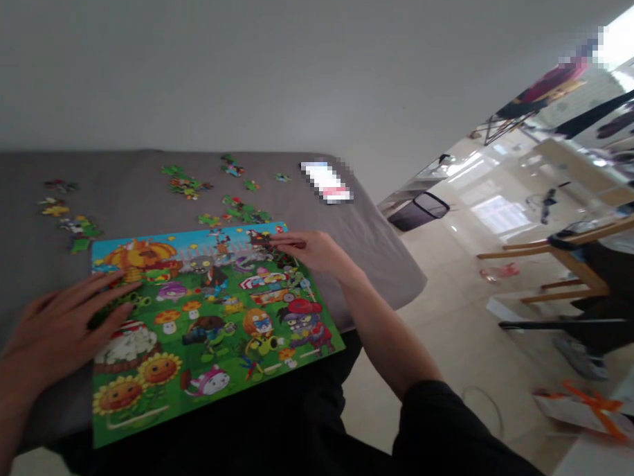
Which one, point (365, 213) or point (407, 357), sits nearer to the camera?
point (407, 357)

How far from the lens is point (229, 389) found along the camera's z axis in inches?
9.87

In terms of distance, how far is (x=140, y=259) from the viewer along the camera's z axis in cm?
29.2

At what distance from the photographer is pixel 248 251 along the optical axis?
365 millimetres

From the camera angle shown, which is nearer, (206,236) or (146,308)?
(146,308)

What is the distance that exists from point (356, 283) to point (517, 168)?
4.08 meters

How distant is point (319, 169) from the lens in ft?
1.76

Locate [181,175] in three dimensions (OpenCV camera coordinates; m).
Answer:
(-0.258, -0.160, 0.397)

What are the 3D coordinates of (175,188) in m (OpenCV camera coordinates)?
(-0.258, -0.121, 0.377)

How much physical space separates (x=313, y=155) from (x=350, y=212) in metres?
0.22

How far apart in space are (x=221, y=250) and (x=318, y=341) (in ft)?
0.77

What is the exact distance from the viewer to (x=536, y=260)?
1.88 metres

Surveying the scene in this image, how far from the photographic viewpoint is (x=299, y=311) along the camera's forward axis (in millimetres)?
337

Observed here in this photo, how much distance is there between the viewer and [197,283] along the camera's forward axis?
12.05 inches

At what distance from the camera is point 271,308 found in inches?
12.83

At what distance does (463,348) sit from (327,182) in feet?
4.35

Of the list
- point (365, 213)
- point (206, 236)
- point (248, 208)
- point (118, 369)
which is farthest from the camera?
point (365, 213)

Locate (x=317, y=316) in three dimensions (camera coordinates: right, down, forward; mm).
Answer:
(-2, 161, 343)

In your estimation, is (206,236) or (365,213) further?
(365,213)

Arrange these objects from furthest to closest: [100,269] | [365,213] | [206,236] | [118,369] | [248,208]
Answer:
[365,213]
[248,208]
[206,236]
[100,269]
[118,369]

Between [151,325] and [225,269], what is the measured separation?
12.8 centimetres

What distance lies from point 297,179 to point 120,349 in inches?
19.02

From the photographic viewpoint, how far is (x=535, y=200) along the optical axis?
8.265 ft
